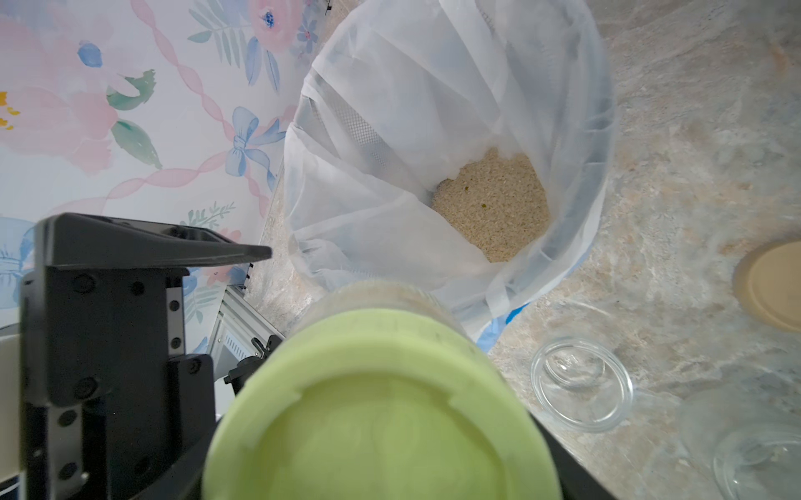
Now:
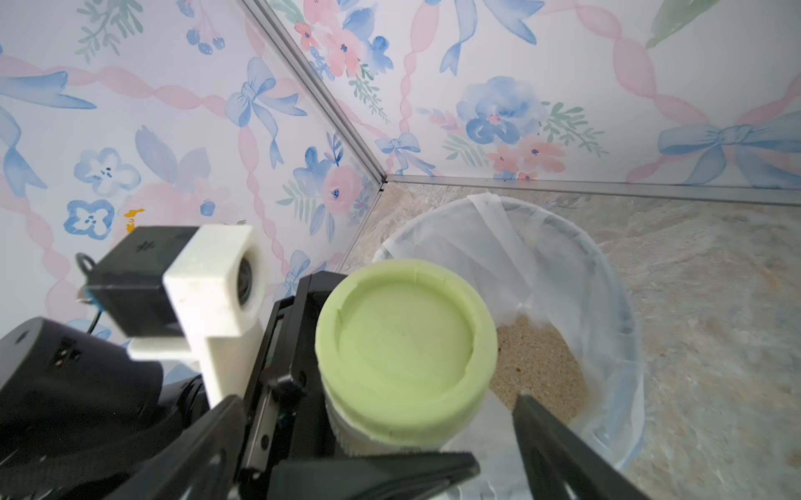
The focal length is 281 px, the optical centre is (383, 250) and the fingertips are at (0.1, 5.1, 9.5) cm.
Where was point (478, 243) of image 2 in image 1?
[433, 42]
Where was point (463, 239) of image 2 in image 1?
[413, 38]
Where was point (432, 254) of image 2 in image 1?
[377, 72]
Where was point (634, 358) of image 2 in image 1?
[602, 160]
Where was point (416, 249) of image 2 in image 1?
[354, 66]
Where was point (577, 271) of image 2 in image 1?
[556, 62]
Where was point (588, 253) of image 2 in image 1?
[573, 22]
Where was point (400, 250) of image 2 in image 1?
[334, 70]
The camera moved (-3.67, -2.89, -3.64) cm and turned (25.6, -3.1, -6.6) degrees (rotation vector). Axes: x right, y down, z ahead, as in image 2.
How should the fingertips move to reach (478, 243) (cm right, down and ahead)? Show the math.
Match in image 1: (433, 42)
Lens distortion: small, but non-square pixels can throw off triangulation
Depth ≈ 29.6 cm
Right of the camera = (x - centre x) * depth / focal length = (478 - 383) * 29.6 / 281 = 10.0 cm
Down from the camera = (y - centre y) * depth / focal length = (243 - 250) * 29.6 / 281 = -0.7 cm
From the fingertips = (right, down, depth) - fingertips = (10.0, -0.7, 29.6) - (0.1, 5.1, 9.5) = (9.9, -5.8, 20.1) cm
Between the fingers? no
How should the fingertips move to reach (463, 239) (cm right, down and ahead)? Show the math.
Match in image 1: (413, 38)
Lens distortion: small, but non-square pixels can throw off triangulation
Depth ≈ 29.9 cm
Right of the camera = (x - centre x) * depth / focal length = (463 - 383) * 29.9 / 281 = 8.5 cm
Down from the camera = (y - centre y) * depth / focal length = (239 - 250) * 29.9 / 281 = -1.2 cm
From the fingertips = (right, down, depth) - fingertips = (8.5, -1.2, 29.9) - (0.1, 5.1, 9.5) = (8.4, -6.3, 20.4) cm
Between the fingers? no
